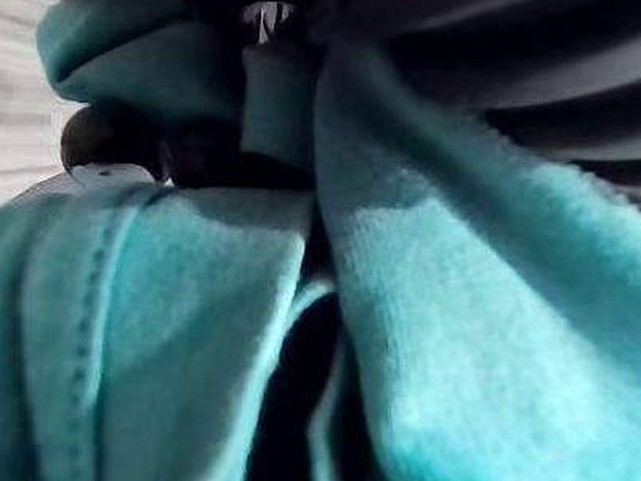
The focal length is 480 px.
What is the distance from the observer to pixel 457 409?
4.9 cm

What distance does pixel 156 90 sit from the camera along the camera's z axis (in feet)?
0.28

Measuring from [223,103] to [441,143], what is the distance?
4.1 cm

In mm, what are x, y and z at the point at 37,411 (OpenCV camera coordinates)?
(-30, 18, 53)

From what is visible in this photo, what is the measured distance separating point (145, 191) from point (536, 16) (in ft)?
0.17

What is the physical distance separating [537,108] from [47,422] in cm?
6.3

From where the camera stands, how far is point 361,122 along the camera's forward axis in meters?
0.06

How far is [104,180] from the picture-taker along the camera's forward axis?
72 millimetres

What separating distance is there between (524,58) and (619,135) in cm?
1.3

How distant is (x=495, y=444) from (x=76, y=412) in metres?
0.04

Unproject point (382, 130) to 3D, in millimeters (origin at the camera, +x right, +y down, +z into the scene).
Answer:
(8, -14, 60)

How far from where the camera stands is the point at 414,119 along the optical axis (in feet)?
0.19

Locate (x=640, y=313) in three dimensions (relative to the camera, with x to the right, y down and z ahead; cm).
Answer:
(3.5, 0.8, 5.2)

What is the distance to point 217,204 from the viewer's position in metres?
0.06

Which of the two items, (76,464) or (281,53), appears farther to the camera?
(281,53)

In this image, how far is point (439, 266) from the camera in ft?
0.18

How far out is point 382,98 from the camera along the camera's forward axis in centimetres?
5.9

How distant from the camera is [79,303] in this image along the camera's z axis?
5.5 cm

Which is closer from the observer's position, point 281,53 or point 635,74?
point 635,74

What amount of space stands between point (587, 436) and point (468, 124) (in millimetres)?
36
